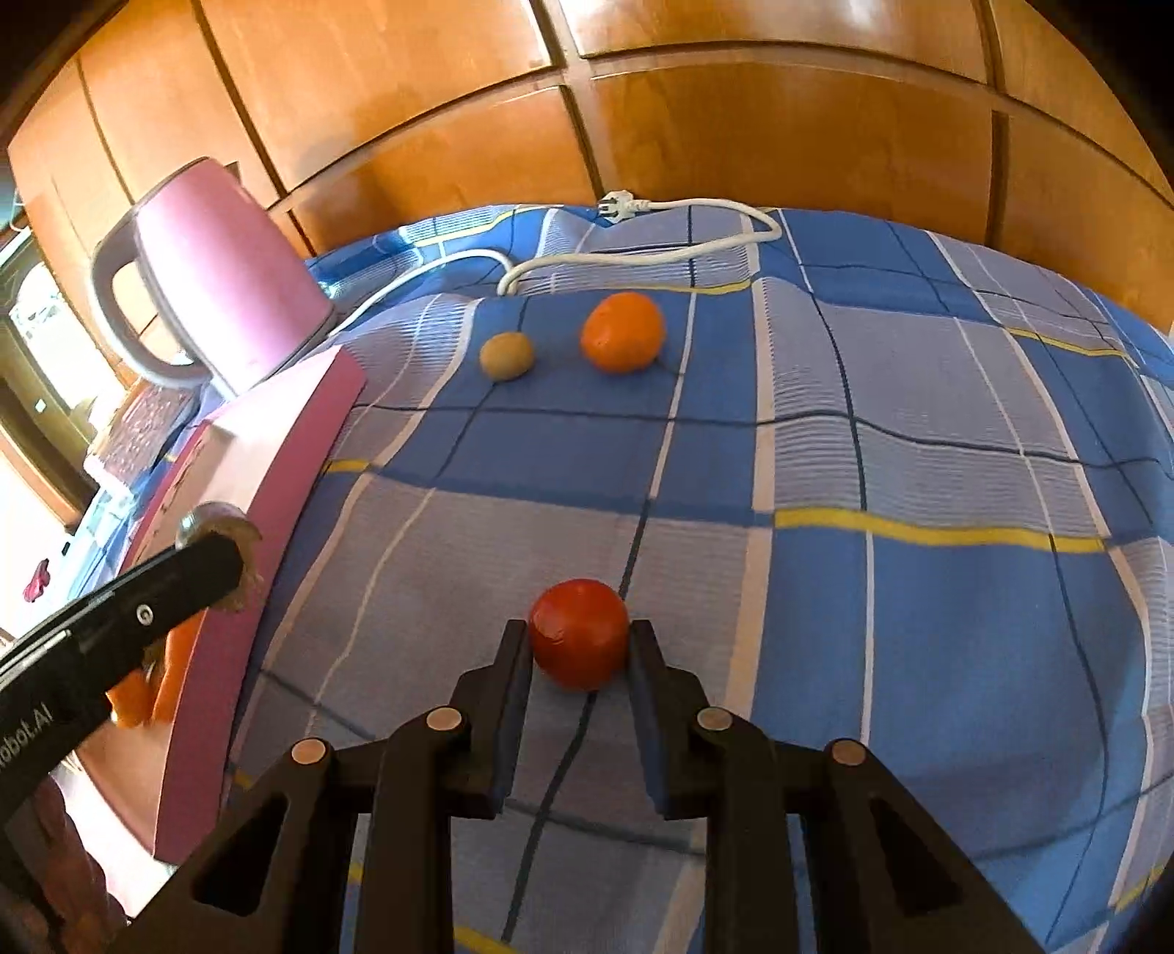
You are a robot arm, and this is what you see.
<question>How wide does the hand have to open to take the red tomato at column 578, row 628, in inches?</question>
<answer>About 1.0 in.</answer>
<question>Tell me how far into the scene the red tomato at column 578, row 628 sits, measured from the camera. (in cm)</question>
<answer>About 11.2 cm.</answer>
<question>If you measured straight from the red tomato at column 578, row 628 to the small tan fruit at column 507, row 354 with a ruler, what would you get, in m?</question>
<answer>About 0.155 m.</answer>
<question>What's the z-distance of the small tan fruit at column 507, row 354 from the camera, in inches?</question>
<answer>About 8.5 in.</answer>
